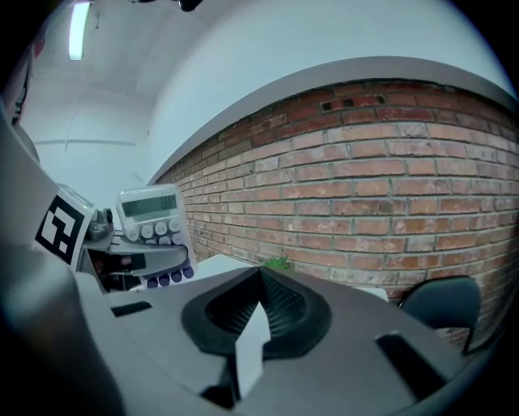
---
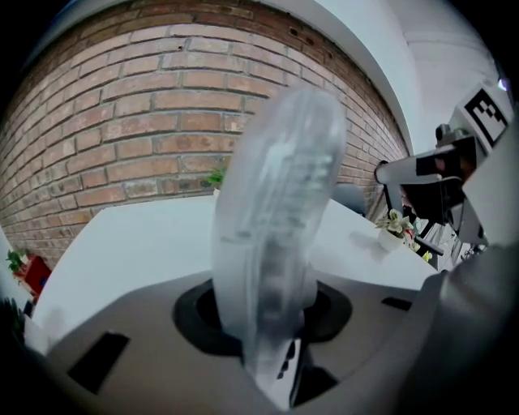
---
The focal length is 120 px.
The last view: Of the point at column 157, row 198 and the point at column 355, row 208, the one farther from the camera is the point at column 355, row 208.
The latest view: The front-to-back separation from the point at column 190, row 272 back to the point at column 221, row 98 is 109 millimetres.
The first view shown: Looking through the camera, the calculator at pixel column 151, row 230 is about 127 millimetres away.
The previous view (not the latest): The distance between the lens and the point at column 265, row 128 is 460 millimetres.
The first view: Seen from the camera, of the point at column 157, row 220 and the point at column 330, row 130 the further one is the point at column 330, row 130.
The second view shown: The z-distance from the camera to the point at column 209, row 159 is 319 millimetres.
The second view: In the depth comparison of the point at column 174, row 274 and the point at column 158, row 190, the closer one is the point at column 174, row 274.
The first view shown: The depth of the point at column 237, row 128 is 542 millimetres.
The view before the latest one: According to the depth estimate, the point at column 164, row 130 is 855 millimetres from the camera.
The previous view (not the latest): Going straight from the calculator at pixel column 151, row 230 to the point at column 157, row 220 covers 16 millimetres.
